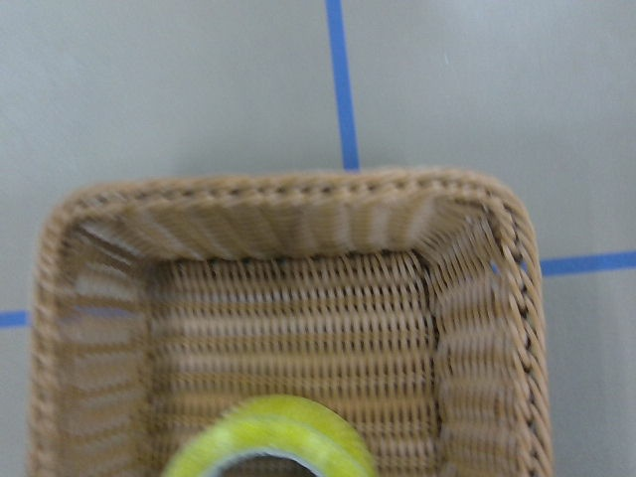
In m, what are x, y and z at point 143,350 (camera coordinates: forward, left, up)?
(0.275, 0.104, -0.066)

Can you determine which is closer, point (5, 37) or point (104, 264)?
point (104, 264)

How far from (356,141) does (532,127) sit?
0.11 metres

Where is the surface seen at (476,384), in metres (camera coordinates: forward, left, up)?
(0.228, -0.078, -0.071)

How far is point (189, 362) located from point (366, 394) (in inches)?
4.16

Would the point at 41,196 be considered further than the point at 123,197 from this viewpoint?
Yes

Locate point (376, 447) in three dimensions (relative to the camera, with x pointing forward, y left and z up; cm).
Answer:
(26.0, -3.3, -11.7)

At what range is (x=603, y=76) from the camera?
11.05 inches

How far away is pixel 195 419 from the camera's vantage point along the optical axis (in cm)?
27.0

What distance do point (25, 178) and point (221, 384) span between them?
0.19 meters

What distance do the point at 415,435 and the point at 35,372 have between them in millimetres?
200

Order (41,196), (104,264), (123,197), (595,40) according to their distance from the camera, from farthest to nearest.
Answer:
(41,196) → (595,40) → (104,264) → (123,197)

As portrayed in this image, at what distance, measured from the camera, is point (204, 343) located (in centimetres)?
27.4

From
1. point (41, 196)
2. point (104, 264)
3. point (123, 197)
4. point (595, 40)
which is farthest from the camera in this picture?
point (41, 196)

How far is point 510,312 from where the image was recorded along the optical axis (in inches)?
8.13

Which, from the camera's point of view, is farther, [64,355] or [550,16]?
[550,16]

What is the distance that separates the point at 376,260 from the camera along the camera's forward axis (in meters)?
0.27

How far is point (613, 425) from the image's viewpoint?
0.862 ft

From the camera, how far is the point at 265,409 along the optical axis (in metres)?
0.24

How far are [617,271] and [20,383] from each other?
37.7cm

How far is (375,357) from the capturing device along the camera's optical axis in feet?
0.86

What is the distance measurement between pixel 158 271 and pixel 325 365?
0.12 meters

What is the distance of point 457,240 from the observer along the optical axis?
0.785ft
